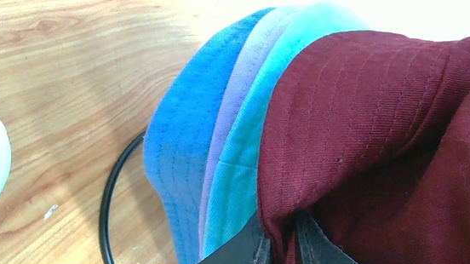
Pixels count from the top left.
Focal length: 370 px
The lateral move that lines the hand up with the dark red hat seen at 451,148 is 0.053 metres to the right.
